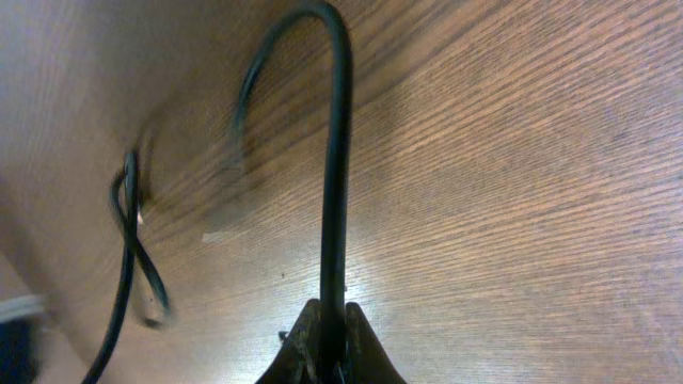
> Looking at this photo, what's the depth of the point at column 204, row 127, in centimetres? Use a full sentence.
The distance from the camera to the point at column 204, row 127 comes out to 22.4 centimeters.
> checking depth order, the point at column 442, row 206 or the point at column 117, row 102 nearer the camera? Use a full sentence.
Checking the point at column 442, row 206 against the point at column 117, row 102, the one with less depth is the point at column 442, row 206.
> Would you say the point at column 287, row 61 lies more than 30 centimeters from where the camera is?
no
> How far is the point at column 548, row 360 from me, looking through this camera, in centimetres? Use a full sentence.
Relative to the camera, the point at column 548, row 360 sits at a depth of 15.9 centimeters.
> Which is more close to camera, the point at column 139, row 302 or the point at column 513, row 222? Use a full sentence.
Of the point at column 139, row 302 and the point at column 513, row 222, the lower depth value goes to the point at column 513, row 222.
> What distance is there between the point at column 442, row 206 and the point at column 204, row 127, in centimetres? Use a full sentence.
Measured in 3D, the distance from the point at column 442, row 206 to the point at column 204, row 127 is 15.7 centimeters.
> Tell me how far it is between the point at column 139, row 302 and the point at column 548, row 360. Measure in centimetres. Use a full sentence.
The point at column 139, row 302 and the point at column 548, row 360 are 44.6 centimeters apart.
